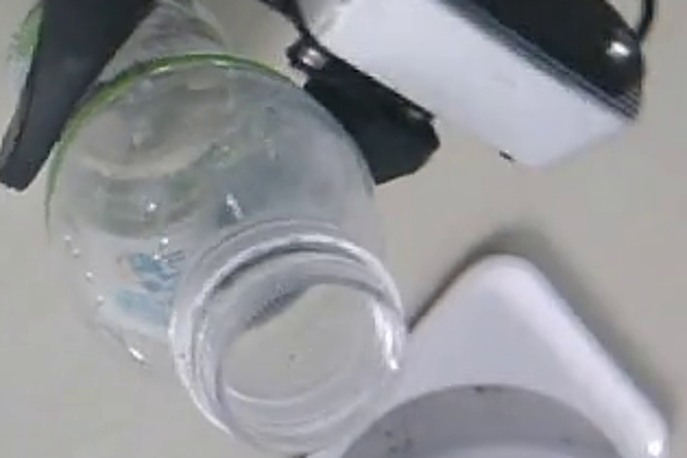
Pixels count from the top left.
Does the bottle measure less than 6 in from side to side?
Yes.
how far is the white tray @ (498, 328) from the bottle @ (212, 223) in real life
12.3 in.
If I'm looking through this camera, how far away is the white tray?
19.9 in.
